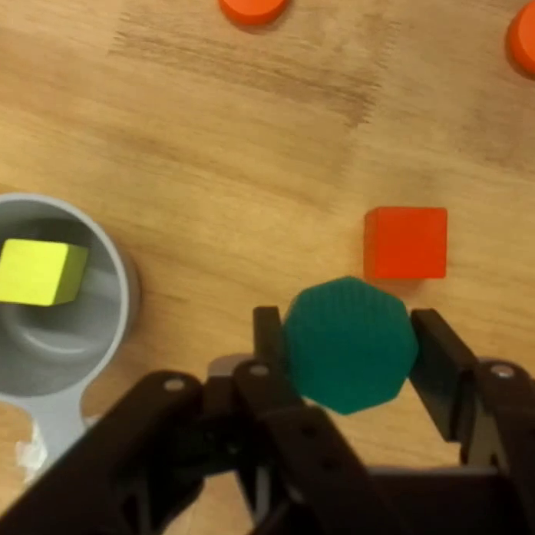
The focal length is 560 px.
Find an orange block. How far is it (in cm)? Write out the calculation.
Pixel: (405, 236)
Endpoints: (405, 207), (405, 278)
Span in pixels = 278 - 207 = 71 px
Real span ≈ 3.2 cm
Distance from the camera = focal length * real span / span in pixels = 560 * 3.2 / 71 = 25.2 cm
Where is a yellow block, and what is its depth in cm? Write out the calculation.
Pixel: (41, 265)
Endpoints: (36, 305), (42, 241)
Span in pixels = sqrt((42 - 36)^2 + (305 - 241)^2) = 64 px
Real span ≈ 2.9 cm
Distance from the camera = focal length * real span / span in pixels = 560 * 2.9 / 64 = 25.4 cm
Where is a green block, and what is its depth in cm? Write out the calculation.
Pixel: (351, 340)
Endpoints: (329, 281), (368, 406)
Span in pixels = sqrt((368 - 329)^2 + (406 - 281)^2) = 131 px
Real span ≈ 3.9 cm
Distance from the camera = focal length * real span / span in pixels = 560 * 3.9 / 131 = 16.7 cm
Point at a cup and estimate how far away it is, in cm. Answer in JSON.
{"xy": [27, 354], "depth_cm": 27.6}
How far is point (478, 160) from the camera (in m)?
0.28
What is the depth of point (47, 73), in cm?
28.4
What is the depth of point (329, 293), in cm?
17.2
